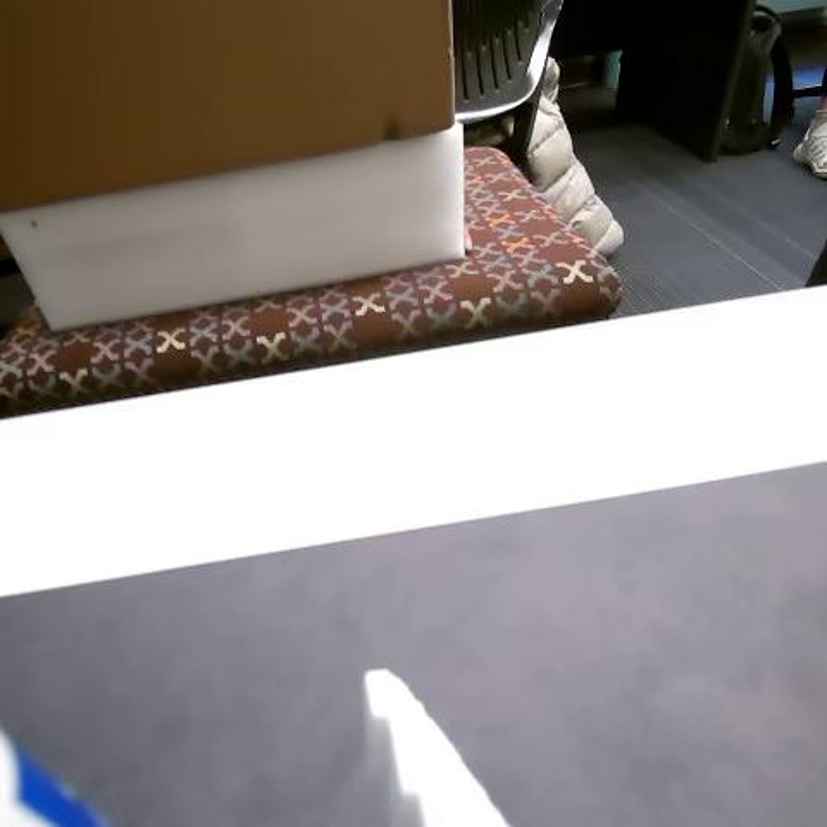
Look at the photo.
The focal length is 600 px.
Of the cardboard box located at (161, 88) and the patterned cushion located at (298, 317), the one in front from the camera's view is the cardboard box.
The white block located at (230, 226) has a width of 10.8 cm.
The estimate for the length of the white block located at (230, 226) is 39.6 cm.
